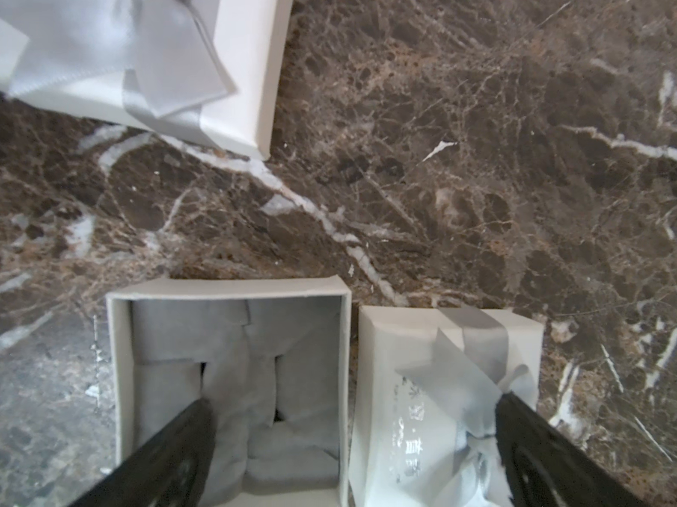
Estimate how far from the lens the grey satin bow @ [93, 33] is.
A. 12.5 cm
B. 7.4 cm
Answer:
B. 7.4 cm
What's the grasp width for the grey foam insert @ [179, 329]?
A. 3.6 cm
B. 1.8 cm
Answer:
B. 1.8 cm
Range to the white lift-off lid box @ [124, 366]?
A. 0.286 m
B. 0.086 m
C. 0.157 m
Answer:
B. 0.086 m
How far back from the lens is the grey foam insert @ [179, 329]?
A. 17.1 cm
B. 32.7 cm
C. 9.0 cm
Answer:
C. 9.0 cm
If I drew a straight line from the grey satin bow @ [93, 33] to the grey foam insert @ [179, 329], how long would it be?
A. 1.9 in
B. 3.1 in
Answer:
B. 3.1 in
